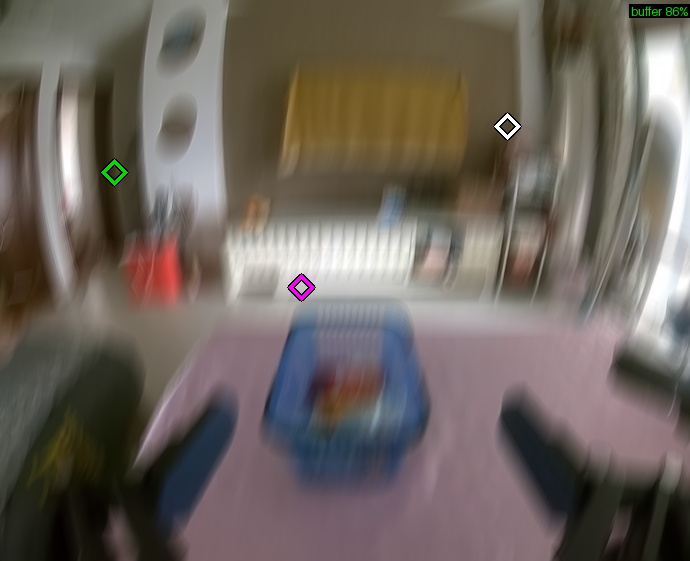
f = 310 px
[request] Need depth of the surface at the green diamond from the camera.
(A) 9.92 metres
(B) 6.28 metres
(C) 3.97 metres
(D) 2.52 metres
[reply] D
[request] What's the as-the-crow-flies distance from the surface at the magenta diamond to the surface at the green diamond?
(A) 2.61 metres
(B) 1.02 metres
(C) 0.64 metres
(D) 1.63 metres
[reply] A
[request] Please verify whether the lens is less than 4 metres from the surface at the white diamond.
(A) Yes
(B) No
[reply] A
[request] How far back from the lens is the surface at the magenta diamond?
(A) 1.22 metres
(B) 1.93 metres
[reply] B
